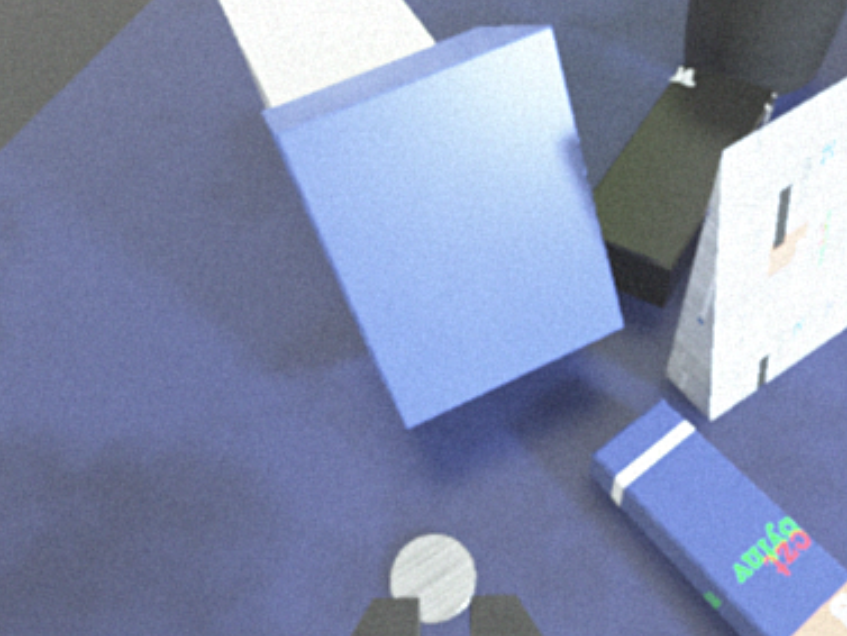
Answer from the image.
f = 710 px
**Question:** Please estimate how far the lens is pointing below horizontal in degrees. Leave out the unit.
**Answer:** 55

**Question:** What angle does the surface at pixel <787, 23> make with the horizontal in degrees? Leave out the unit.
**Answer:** 88

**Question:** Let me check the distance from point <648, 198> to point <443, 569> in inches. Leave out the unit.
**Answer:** 4.5

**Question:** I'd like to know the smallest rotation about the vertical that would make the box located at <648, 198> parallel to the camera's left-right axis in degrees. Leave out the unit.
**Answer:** 55

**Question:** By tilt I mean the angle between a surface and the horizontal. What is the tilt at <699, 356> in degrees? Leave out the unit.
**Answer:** 90

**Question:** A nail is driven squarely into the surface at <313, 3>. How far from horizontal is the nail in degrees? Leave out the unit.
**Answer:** 90

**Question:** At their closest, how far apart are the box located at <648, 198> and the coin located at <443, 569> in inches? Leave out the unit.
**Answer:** 3.4

